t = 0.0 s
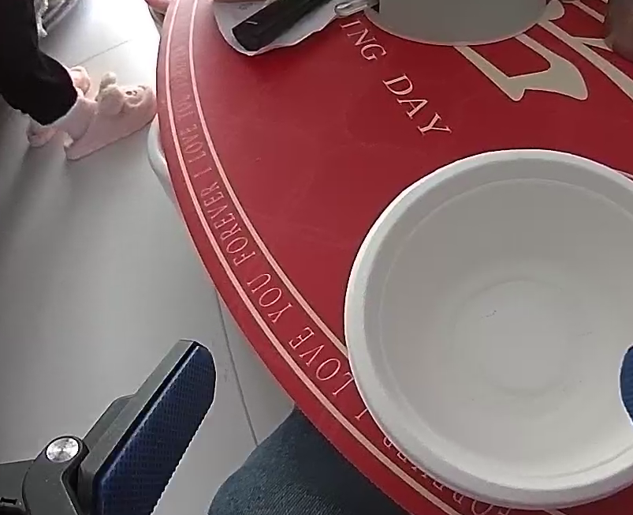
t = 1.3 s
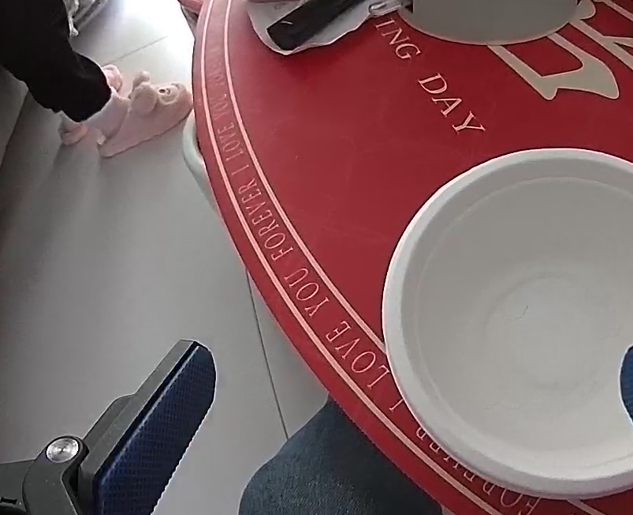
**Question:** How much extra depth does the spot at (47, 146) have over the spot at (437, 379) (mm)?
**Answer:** roughly 1015 mm

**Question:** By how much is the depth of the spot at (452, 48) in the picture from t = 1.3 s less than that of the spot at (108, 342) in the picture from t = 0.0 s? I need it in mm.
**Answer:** 449 mm

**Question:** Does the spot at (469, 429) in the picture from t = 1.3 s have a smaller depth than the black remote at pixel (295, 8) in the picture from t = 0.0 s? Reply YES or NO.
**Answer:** YES

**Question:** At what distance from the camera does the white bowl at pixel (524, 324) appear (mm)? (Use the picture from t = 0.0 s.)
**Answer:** roughly 187 mm

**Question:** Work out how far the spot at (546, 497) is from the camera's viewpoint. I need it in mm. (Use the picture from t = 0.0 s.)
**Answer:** roughly 119 mm

